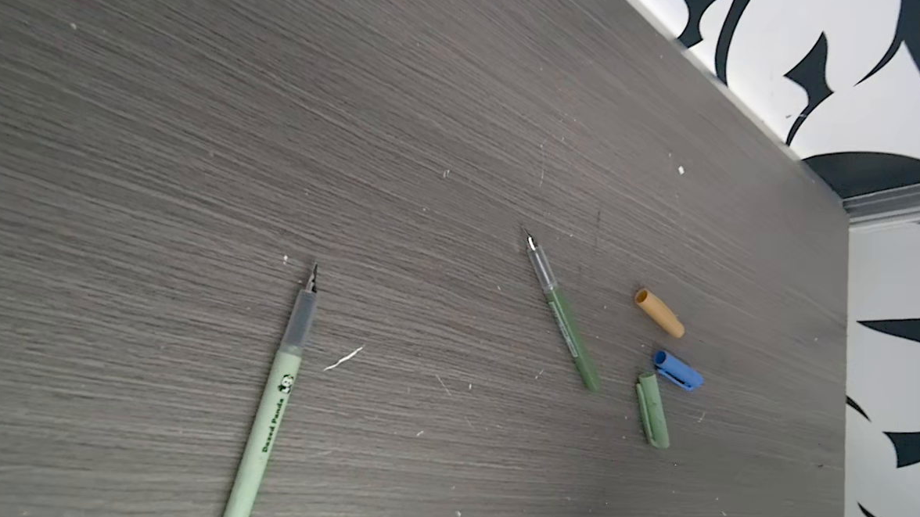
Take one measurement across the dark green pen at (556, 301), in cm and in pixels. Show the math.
Real size ≈ 12.2 cm
Edges: (525, 230), (595, 390)
Apparent size = √((595 − 525)² + (390 − 230)²) = 175 px
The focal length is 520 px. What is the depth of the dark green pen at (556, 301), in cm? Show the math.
Distance from the camera = focal length × real size / apparent size = 520 × 12.2 / 175 = 36.3 cm
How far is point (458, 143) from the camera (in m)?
0.333
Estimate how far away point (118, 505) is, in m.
0.216
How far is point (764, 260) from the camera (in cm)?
57.0
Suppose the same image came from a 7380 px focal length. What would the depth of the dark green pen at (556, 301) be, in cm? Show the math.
Distance from the camera = focal length × real size / apparent size = 7380 × 12.2 / 175 = 514.5 cm
